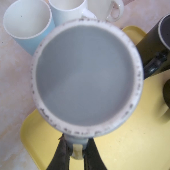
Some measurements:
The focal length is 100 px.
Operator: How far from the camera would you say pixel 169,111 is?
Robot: 23.7 cm.
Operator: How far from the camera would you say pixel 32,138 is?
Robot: 19.8 cm.
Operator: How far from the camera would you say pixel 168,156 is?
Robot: 21.7 cm.
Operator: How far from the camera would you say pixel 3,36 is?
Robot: 24.2 cm.
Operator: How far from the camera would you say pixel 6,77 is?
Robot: 21.9 cm.
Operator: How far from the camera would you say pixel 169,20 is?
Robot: 17.0 cm.
